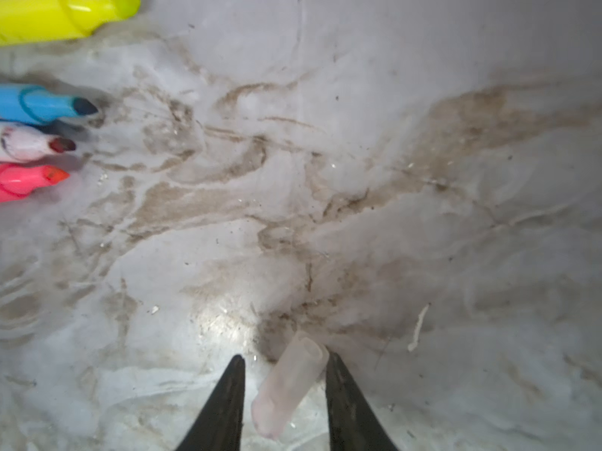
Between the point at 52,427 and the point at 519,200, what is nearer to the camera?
the point at 519,200

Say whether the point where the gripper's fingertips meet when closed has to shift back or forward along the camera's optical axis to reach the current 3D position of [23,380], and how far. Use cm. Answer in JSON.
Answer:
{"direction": "forward", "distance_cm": 2.3}

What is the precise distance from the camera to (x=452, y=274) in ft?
0.321

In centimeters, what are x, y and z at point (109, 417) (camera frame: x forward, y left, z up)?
(11.6, 9.2, -8.6)

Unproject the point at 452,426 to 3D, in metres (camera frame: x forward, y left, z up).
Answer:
(0.103, -0.058, -0.073)

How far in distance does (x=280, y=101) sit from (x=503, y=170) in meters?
0.084

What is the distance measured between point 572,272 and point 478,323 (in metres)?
0.035

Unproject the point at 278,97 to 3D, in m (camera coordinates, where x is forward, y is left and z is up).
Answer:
(0.098, 0.009, 0.046)

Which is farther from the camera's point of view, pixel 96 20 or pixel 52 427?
pixel 52 427

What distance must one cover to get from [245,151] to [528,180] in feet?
0.337

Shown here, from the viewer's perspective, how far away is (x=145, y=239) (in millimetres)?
107

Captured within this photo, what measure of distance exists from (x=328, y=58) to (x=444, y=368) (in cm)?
11.8

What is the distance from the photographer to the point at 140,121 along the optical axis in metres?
0.103

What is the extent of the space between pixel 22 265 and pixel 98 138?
0.232 ft

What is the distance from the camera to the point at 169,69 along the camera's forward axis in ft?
0.328

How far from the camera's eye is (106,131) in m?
0.104

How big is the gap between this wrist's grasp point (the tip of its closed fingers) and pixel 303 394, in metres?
0.013

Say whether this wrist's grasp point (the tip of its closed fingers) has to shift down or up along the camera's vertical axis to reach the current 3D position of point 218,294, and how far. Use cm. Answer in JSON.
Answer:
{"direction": "up", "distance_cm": 2.3}

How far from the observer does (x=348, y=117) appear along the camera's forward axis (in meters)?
0.096

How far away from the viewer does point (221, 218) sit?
0.103 m

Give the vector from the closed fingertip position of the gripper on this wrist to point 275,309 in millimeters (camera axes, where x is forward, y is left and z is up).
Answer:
(9, 6, 17)

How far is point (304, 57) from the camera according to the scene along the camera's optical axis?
9.6cm

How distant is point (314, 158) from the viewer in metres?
0.098

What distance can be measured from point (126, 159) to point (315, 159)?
0.081m
